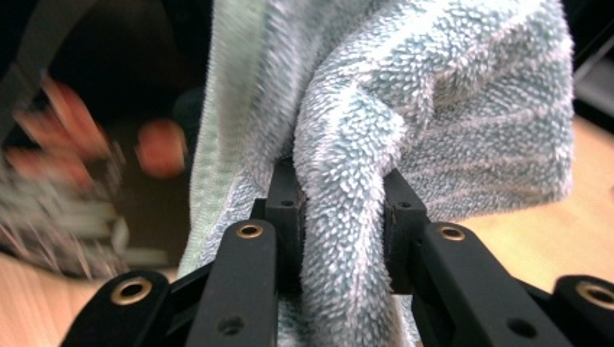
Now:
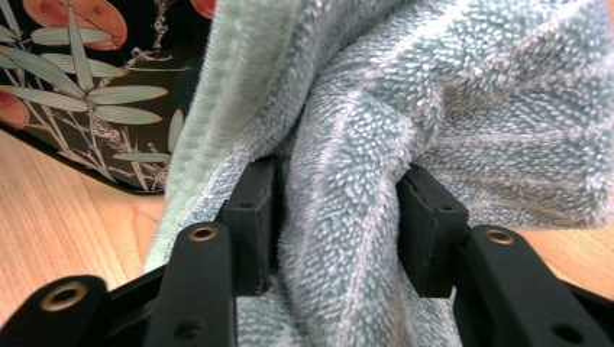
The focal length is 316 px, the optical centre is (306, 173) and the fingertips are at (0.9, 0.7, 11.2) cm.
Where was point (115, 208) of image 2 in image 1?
[58, 296]
